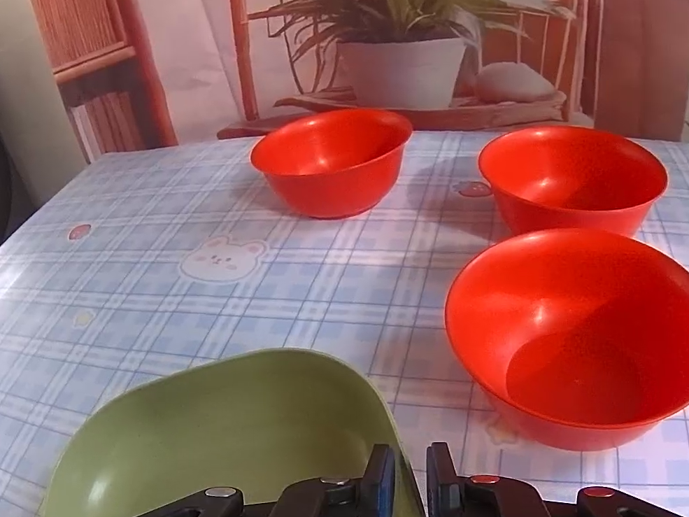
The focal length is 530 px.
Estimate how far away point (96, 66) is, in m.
0.568
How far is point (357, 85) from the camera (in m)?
0.569
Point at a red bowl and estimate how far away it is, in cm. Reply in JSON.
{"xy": [357, 141], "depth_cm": 40.6}
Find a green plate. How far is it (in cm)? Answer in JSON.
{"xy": [257, 422], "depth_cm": 19.9}
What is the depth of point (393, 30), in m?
0.513
